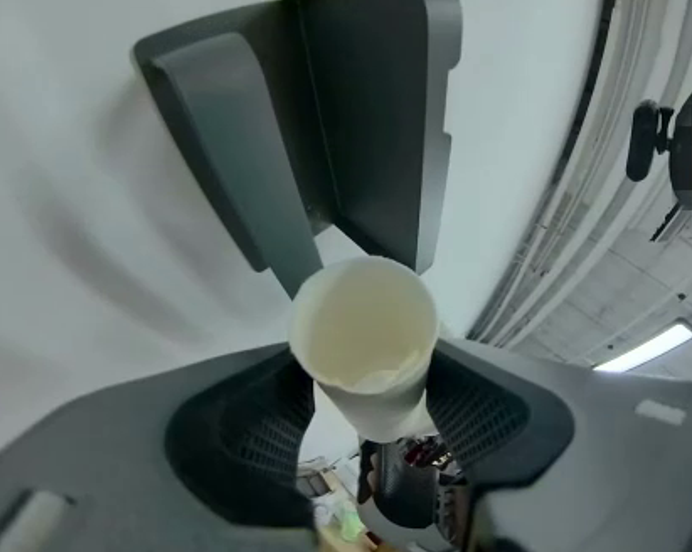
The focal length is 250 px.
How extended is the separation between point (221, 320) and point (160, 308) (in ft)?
0.191

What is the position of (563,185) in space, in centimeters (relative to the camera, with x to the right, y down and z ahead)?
(133.4, -49.7, 116.7)

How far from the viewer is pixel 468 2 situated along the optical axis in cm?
15.3

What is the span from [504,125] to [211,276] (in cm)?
53.6

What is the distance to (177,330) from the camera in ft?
0.658

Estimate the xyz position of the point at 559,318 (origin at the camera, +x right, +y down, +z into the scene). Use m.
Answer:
(2.404, 0.608, 2.385)

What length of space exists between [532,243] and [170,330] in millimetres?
2138

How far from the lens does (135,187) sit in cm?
11.7

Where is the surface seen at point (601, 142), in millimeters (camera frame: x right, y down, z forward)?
(1451, -684, 887)

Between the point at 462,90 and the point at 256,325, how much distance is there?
37.5 cm

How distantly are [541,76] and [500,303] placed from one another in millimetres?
2605

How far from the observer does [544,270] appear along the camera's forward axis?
1.835 meters

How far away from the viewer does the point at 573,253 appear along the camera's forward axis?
142.4 centimetres

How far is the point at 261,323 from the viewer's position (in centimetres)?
26.9

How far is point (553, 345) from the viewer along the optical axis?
274.3 cm

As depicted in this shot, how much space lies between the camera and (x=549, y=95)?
0.470 metres

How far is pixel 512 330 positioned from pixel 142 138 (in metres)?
3.422

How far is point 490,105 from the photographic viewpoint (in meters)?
0.304
